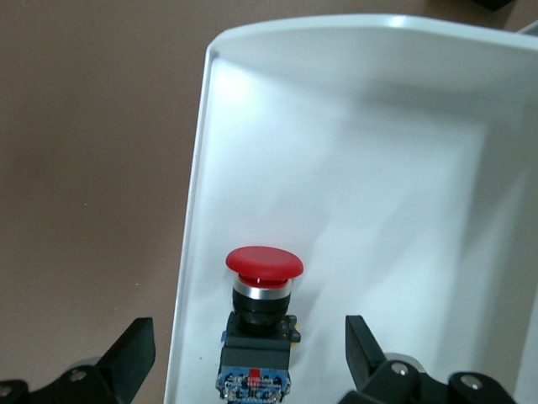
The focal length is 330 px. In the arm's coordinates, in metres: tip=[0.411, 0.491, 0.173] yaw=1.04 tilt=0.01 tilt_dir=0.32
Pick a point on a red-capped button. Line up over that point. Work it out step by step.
Red-capped button: pixel (271, 264)
Going straight down, the gripper lands at: (252, 297)
Offset right in the image ≈ 0.012 m
Offset up in the image ≈ 0.019 m
Image right, in the arm's axes = (cos(yaw), sin(yaw)) = (cos(1.04), sin(1.04)) = (0.506, 0.862)
Image up, in the arm's axes = (-sin(yaw), cos(yaw)) = (-0.862, 0.506)
Move = offset right × image right + offset up × image up = 0.012 × (0.506, 0.862) + 0.019 × (-0.862, 0.506) = (-0.010, 0.020) m
Goal = tip + move = (0.411, 0.491) + (-0.010, 0.020) = (0.401, 0.511) m
Distance to move = √((-0.010)² + 0.020²) = 0.022 m
Lined up to begin with (within 0.02 m)? 0.022 ≥ 0.02, so no
